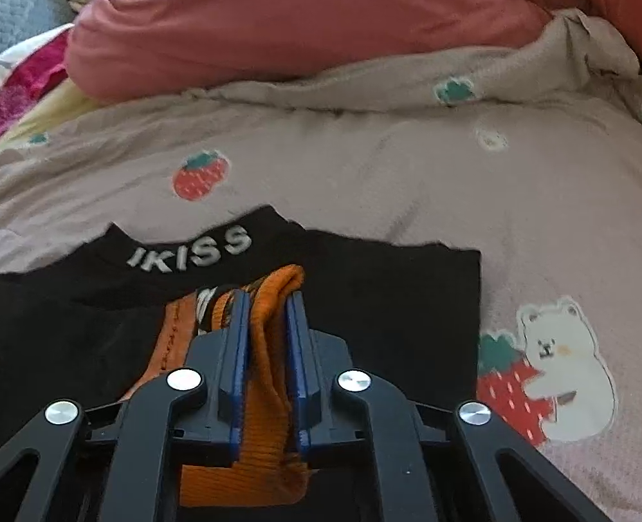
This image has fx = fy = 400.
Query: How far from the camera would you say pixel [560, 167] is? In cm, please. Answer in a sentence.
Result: Its depth is about 28.8 cm.
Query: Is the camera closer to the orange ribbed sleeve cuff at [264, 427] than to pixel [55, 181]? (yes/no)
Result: Yes.
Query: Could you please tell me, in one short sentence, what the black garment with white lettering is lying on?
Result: The black garment is lying on a pinkish-grey bed cover.
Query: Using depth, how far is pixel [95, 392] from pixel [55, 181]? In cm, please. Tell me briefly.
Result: Looks like 30.7 cm.
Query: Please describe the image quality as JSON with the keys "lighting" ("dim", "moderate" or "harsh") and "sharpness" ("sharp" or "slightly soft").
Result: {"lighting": "moderate", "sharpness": "slightly soft"}
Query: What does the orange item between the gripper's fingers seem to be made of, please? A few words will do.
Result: Ribbed knit fabric
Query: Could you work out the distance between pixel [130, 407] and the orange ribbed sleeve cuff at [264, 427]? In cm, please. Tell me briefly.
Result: Roughly 4.3 cm in a straight line.
